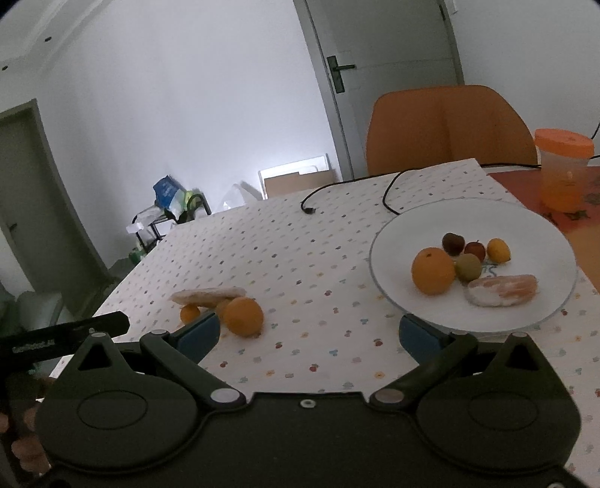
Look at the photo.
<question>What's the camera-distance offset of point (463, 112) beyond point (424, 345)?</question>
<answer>Depth difference is 1.7ft.</answer>
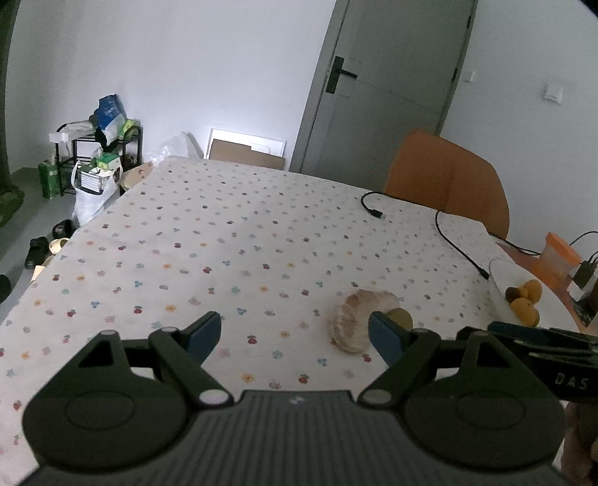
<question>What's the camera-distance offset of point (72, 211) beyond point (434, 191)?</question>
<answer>Depth difference is 2.1ft.</answer>
